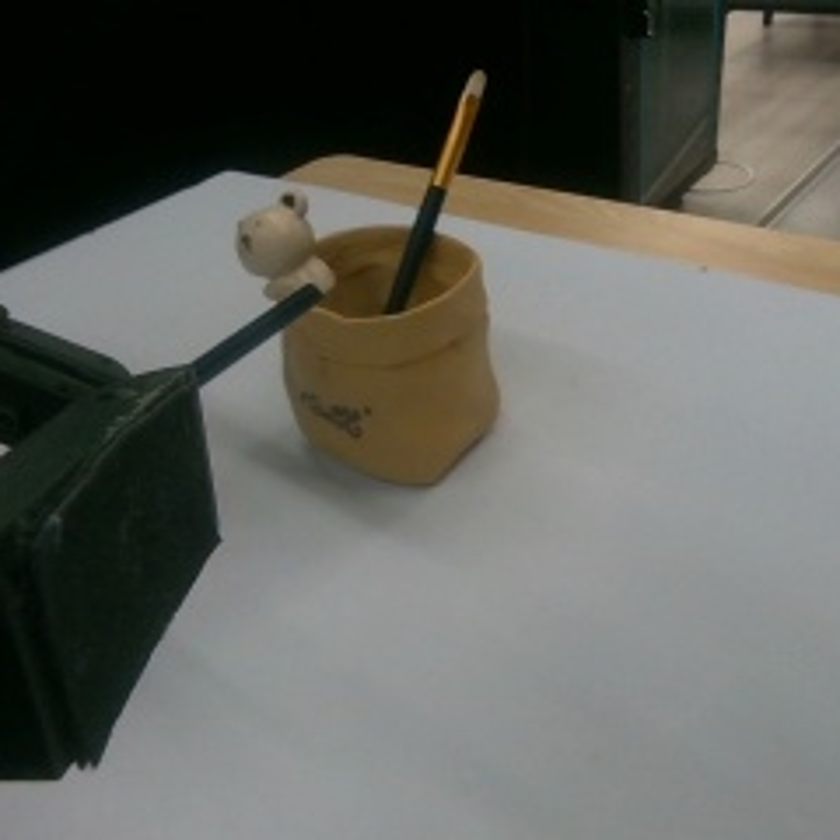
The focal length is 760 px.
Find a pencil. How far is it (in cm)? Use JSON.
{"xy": [467, 106], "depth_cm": 27.8}
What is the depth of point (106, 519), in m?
0.068
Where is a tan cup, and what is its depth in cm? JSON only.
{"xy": [390, 383], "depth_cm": 26.3}
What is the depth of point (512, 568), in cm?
25.9
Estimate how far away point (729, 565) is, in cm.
25.1
